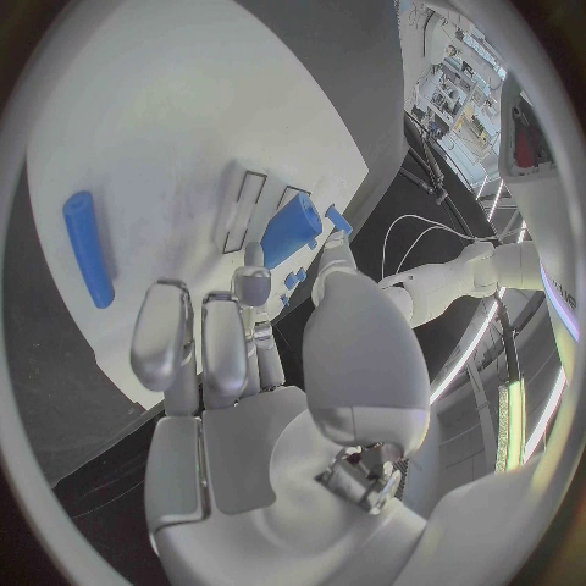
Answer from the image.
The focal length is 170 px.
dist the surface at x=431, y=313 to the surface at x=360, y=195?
Between the surface at x=431, y=313 and the surface at x=360, y=195, the distance is 0.265 m.
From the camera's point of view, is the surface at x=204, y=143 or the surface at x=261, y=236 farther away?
Of the surface at x=261, y=236 and the surface at x=204, y=143, the more distant from the viewpoint is the surface at x=261, y=236.
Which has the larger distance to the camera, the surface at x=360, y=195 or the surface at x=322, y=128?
Comparing the surface at x=360, y=195 with the surface at x=322, y=128, the object at greater depth is the surface at x=360, y=195.
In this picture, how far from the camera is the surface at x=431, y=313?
The range from the camera to the surface at x=431, y=313 is 0.281 m.
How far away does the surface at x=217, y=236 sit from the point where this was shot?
The depth of the surface at x=217, y=236 is 0.116 m.
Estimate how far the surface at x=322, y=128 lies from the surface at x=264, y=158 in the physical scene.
The distance from the surface at x=264, y=158 to the surface at x=322, y=128 is 0.066 m.
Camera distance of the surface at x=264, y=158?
The range from the camera to the surface at x=264, y=158 is 0.101 m.
